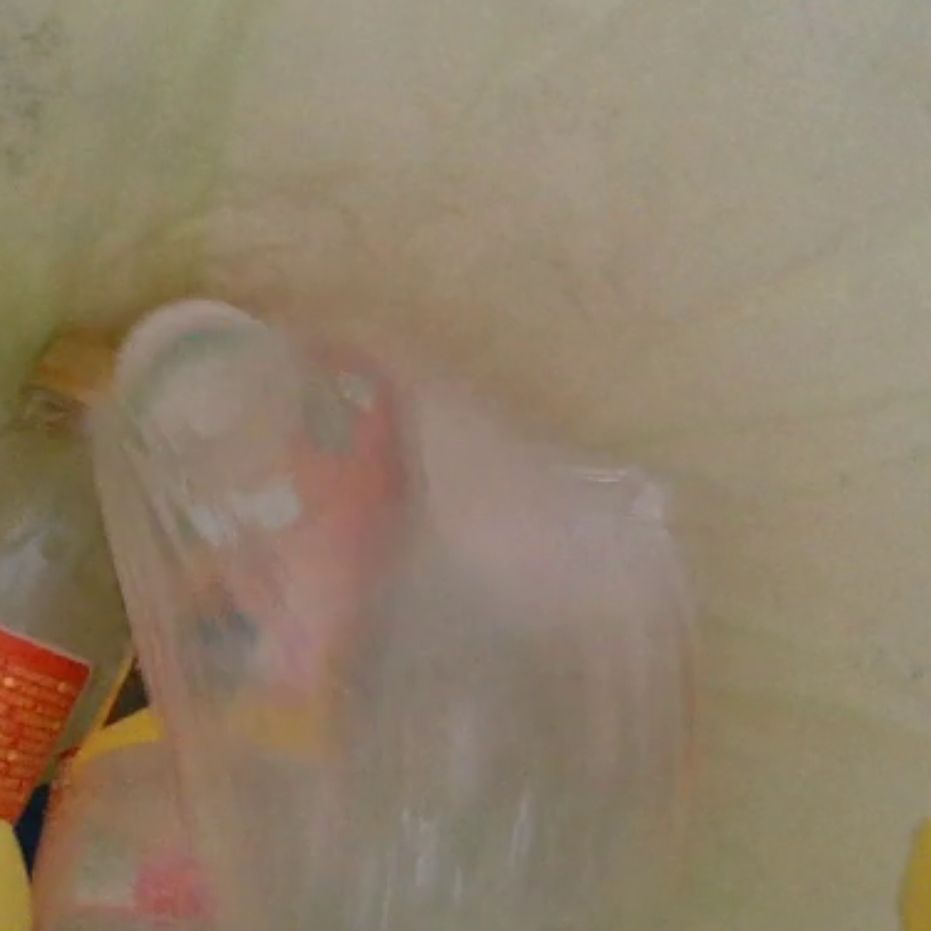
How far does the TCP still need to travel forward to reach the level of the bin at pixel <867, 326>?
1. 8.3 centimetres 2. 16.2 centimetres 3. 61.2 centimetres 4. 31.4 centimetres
1
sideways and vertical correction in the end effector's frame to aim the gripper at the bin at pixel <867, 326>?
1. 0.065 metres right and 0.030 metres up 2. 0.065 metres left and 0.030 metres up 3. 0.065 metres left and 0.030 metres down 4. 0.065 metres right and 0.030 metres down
1
